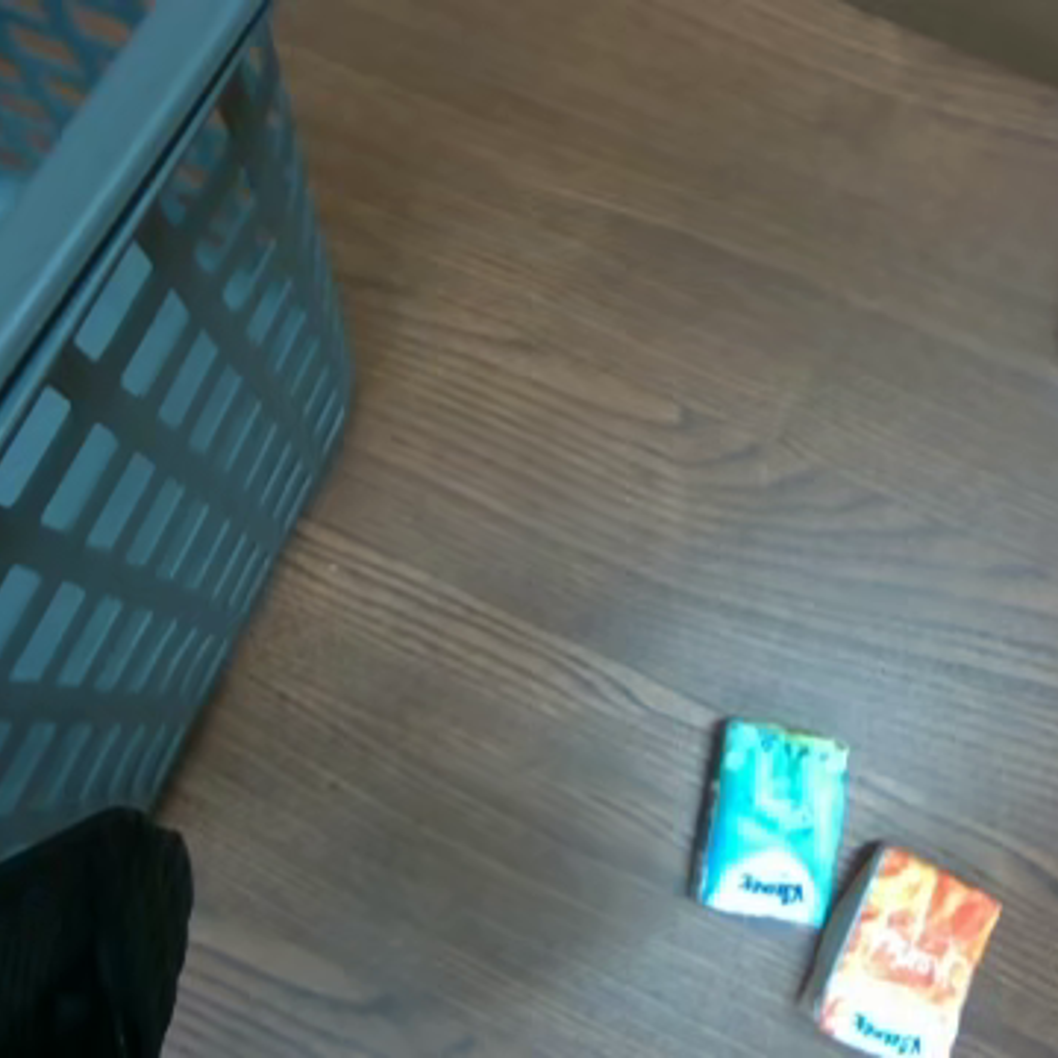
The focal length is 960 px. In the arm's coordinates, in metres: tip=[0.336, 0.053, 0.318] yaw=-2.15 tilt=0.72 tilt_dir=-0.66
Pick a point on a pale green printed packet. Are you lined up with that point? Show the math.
Pale green printed packet: pixel (780, 792)
Going straight down, the gripper lands at: (574, 807)
Offset right in the image ≈ 0.082 m
Offset up in the image ≈ 0.007 m
Image right, in the arm's axes = (cos(yaw), sin(yaw)) = (cos(-2.15), sin(-2.15)) = (-0.547, -0.837)
Image up, in the arm's axes = (-sin(yaw), cos(yaw)) = (0.837, -0.547)
Move = offset right * image right + offset up * image up = 0.082 * (-0.547, -0.837) + 0.007 * (0.837, -0.547) = (-0.039, -0.072) m
Goal = tip + move = (0.336, 0.053) + (-0.039, -0.072) = (0.297, -0.019) m
Distance to move = sqrt((-0.039)^2 + (-0.072)^2) = 0.082 m
Lined up (within 0.02 m)? 0.082 >= 0.02, so no
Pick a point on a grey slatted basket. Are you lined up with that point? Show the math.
Grey slatted basket: pixel (22, 368)
Going straight down, the gripper lands at: (574, 807)
Offset right in the image ≈ -0.100 m
Offset up in the image ≈ 0.077 m
Image right, in the arm's axes = (cos(yaw), sin(yaw)) = (cos(-2.15), sin(-2.15)) = (-0.547, -0.837)
Image up, in the arm's axes = (-sin(yaw), cos(yaw)) = (0.837, -0.547)
Move = offset right * image right + offset up * image up = -0.100 * (-0.547, -0.837) + 0.077 * (0.837, -0.547) = (0.119, 0.042) m
Goal = tip + move = (0.336, 0.053) + (0.119, 0.042) = (0.455, 0.095) m
Distance to move = sqrt(0.119^2 + 0.042^2) = 0.126 m
Lined up (within 0.02 m)? 0.126 >= 0.02, so no
